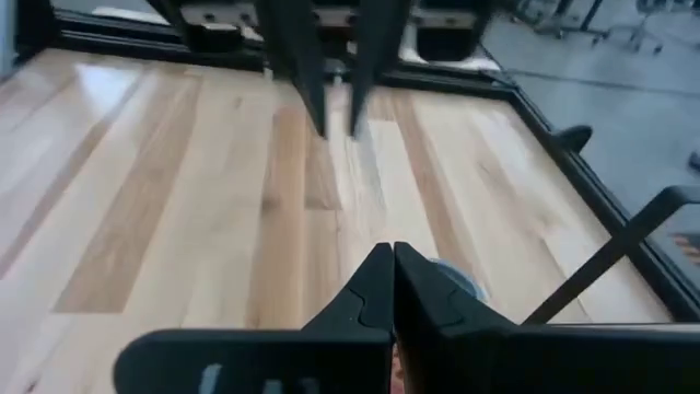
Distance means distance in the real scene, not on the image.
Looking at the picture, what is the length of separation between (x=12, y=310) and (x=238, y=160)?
0.22 meters

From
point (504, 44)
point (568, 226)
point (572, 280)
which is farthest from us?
point (504, 44)

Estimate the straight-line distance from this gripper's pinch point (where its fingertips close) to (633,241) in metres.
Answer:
0.14

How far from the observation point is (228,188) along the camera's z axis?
0.36 m

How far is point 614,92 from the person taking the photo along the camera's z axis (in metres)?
3.18

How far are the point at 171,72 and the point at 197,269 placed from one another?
0.35 meters

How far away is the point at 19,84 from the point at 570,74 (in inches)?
153.75

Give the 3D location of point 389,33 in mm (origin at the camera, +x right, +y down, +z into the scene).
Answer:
(18, -87, 185)

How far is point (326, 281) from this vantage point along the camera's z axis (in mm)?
304

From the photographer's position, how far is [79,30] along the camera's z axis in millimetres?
521

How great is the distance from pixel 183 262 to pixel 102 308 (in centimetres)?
6.2

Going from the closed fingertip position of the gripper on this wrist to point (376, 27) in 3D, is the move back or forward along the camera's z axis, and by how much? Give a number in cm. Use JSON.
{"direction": "forward", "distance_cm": 6.8}

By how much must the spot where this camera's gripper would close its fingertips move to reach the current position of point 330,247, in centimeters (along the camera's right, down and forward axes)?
(-3.4, 2.5, 22.1)

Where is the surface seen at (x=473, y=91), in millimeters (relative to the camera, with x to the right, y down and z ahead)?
(203, -189, 615)

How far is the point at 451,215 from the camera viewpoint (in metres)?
0.39

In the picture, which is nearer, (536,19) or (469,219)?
(469,219)

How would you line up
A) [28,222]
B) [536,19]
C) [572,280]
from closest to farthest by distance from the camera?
1. [572,280]
2. [28,222]
3. [536,19]

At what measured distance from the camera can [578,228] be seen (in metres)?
0.41

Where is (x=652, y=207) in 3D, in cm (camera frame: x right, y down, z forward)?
(14.3, 0.3, 16.9)

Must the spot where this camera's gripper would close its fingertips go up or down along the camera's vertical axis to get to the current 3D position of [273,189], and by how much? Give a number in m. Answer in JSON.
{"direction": "up", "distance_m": 0.030}

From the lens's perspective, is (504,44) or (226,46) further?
(504,44)

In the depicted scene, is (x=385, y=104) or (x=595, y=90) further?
(x=595, y=90)

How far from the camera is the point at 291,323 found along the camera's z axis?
10.70 inches

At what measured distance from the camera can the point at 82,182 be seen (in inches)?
13.21

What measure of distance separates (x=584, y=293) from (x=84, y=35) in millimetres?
716

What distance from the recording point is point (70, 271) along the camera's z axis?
27.0 cm

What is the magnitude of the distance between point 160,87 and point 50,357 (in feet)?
1.18
